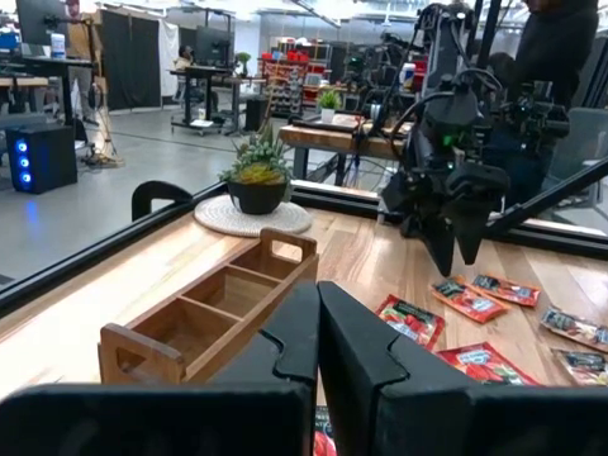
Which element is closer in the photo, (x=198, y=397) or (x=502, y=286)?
(x=198, y=397)

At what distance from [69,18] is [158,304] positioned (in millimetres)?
4460

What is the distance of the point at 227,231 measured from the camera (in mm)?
631

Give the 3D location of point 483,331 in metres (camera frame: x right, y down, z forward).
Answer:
(0.185, 0.107, 0.430)

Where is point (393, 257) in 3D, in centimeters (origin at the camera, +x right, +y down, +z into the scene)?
(12.7, 4.3, 59.6)

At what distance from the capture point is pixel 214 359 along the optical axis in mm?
290

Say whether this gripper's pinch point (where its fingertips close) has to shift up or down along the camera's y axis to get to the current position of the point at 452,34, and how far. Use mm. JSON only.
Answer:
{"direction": "up", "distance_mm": 313}

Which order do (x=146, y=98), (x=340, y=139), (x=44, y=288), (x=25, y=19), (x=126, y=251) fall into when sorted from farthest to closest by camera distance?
(x=146, y=98) > (x=25, y=19) > (x=340, y=139) > (x=126, y=251) > (x=44, y=288)

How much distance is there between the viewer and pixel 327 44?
163.40 inches

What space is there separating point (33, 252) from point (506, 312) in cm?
250.1

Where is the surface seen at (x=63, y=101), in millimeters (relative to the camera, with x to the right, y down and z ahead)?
(-2264, -1187, 3752)

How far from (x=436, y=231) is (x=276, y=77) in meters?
4.048

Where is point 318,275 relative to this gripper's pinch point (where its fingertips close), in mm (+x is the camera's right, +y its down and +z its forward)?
(13, 40, 415)

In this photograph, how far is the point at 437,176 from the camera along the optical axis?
1.795 feet

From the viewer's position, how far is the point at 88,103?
158.25 inches

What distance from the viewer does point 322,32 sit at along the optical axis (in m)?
4.279

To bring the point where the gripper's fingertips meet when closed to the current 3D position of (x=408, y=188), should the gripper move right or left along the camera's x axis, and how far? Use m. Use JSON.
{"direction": "right", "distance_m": 0.134}

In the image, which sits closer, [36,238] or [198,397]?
[198,397]

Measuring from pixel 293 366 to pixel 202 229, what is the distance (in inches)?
23.04

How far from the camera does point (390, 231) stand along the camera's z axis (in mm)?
704

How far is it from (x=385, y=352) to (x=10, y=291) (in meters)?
0.445

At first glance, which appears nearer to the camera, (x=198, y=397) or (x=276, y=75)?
(x=198, y=397)

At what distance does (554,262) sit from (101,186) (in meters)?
3.557

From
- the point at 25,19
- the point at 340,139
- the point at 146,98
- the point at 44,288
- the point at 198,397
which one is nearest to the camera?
the point at 198,397

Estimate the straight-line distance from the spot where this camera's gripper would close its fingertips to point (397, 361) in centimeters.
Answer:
4.6

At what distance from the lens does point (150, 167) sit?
4046 mm

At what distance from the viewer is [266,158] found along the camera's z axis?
704mm
